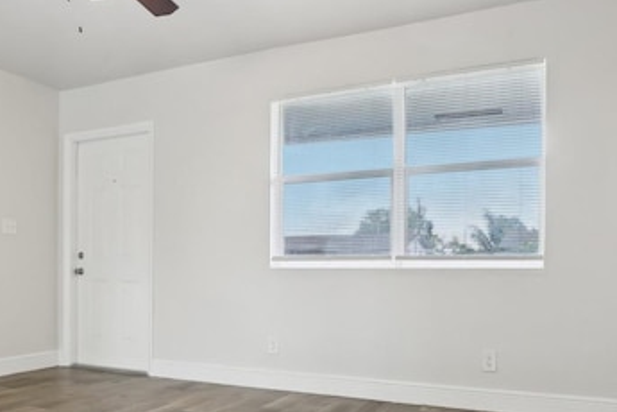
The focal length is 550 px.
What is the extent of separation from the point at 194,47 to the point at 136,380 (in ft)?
8.78

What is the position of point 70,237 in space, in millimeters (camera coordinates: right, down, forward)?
(-2248, 306, 5142)

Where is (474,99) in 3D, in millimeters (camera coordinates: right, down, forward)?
(1096, -690, 3699)

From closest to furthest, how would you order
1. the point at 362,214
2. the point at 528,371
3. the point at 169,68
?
the point at 528,371 < the point at 362,214 < the point at 169,68

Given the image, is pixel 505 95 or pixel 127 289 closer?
pixel 505 95

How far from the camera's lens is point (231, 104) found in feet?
14.6

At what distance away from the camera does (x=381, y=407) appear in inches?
138

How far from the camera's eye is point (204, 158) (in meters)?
4.52

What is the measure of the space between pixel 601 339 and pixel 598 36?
1795 millimetres

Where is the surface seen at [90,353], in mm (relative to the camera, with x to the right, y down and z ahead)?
(-2039, 1385, 4995)

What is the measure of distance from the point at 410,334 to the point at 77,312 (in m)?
3.22

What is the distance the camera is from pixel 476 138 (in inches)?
144

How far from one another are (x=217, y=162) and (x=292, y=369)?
175 centimetres

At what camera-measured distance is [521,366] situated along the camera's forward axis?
3.34 m

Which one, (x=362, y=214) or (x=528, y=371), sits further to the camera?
(x=362, y=214)

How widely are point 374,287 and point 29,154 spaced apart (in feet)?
11.0

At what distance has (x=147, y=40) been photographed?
4141 mm

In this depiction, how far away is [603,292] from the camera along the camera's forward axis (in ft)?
10.5

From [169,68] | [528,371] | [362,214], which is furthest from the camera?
[169,68]

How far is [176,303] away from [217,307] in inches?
16.3

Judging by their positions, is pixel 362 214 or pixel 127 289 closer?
pixel 362 214

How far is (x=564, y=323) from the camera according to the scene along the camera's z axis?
10.8ft

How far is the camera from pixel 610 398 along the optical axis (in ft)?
10.3
